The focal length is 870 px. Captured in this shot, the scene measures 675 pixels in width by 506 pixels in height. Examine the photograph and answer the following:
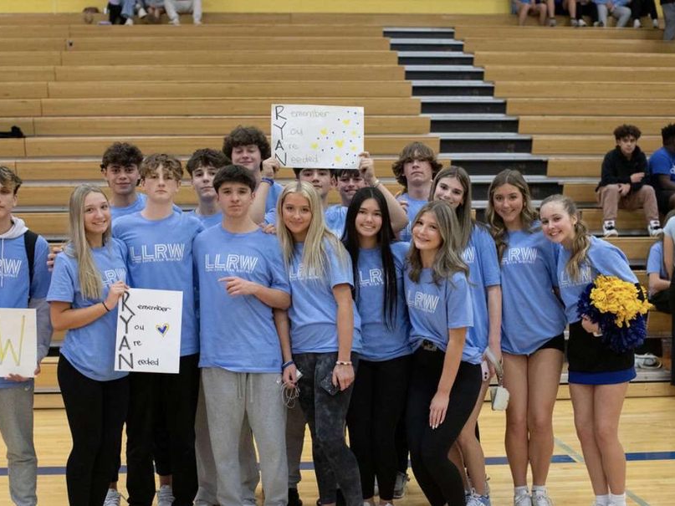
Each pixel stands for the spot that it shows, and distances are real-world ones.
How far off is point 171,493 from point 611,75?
7275mm

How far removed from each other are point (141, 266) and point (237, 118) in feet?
16.1

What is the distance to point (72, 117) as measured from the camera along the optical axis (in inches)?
322

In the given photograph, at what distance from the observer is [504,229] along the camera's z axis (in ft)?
12.4

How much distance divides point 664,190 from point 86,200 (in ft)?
17.9

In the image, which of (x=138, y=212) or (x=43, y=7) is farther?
(x=43, y=7)

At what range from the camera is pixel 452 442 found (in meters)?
3.42

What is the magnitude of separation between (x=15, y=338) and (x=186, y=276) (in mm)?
690

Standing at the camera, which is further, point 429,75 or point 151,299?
point 429,75

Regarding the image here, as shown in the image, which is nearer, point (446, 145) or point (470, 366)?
point (470, 366)

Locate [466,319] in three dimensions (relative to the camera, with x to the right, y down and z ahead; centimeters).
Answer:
(49, 25, 333)

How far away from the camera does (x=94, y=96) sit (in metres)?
8.62

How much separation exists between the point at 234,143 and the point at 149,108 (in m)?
4.64

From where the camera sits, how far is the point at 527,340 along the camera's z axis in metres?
3.68

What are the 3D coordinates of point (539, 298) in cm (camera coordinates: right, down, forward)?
(85, 19, 371)

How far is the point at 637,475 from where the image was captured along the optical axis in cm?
434

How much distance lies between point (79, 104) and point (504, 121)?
4.14 metres

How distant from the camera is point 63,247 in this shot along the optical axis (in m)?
3.35

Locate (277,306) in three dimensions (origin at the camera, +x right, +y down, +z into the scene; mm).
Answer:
(-237, 210, 3429)

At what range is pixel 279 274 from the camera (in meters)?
3.44

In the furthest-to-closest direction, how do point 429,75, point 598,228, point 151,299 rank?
point 429,75
point 598,228
point 151,299

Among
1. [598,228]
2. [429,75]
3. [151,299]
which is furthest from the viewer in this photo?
[429,75]

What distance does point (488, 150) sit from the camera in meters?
8.35
